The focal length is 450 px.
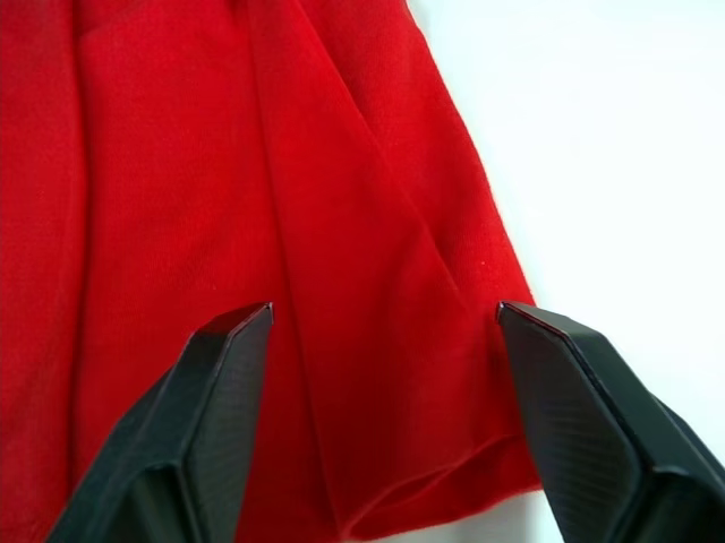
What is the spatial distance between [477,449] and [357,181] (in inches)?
2.77

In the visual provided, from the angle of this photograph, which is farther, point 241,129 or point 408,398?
point 241,129

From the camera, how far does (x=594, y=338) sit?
0.073m

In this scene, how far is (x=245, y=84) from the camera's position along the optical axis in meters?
0.141

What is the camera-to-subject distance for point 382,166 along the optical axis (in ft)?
0.389

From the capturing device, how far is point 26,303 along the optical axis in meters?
0.106

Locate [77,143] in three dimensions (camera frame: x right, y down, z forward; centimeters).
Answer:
(-8.3, -3.6, 12.7)

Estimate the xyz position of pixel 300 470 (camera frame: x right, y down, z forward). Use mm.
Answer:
(-13, 41, 90)

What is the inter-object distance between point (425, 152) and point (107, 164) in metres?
0.091

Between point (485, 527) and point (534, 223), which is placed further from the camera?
point (534, 223)

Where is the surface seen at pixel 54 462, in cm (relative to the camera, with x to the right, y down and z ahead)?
(-6.4, 4.0, 9.1)

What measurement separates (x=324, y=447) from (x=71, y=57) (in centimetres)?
14.4

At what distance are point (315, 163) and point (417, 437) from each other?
0.075 metres

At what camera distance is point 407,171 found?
0.121 m

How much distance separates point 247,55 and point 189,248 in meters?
0.071

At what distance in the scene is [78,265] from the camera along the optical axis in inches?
4.38

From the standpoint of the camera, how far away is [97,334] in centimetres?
10.6

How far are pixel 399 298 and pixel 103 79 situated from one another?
11.8cm

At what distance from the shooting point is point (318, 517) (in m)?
0.087

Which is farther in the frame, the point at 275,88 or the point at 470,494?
the point at 275,88

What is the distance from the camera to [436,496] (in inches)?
3.48
